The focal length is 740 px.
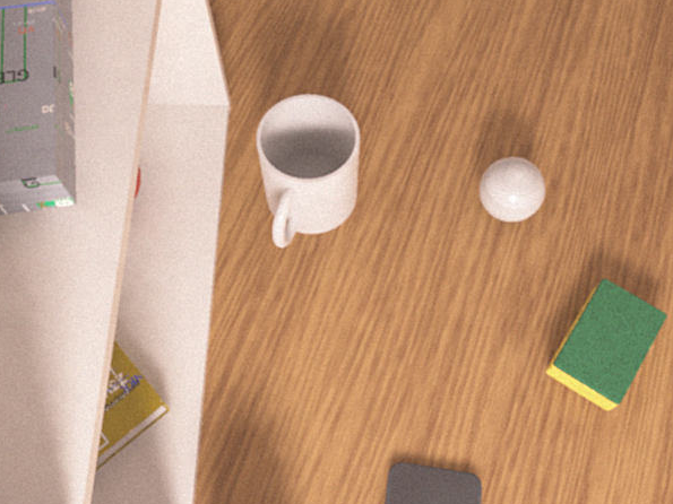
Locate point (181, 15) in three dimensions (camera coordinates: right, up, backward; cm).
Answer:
(-12.5, 19.1, -60.4)

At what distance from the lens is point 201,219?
26.21 inches

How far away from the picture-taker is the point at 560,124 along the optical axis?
28.30 inches

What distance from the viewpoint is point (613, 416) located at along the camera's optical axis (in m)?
0.604

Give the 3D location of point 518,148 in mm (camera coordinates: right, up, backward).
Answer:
(173, 98, -708)

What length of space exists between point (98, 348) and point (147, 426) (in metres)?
0.256

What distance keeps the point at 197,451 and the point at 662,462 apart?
36.9cm

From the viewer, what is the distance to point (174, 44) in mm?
637

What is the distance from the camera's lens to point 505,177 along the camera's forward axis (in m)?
0.633

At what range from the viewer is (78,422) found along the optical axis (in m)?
0.340

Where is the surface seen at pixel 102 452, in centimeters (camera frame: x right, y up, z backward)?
(-17.7, -15.1, -56.0)

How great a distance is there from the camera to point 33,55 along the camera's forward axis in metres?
0.386

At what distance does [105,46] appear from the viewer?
0.427 meters

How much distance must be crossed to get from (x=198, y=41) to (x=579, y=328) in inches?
15.64

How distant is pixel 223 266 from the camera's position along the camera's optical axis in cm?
65.9

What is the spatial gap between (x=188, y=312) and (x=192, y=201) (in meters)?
0.106
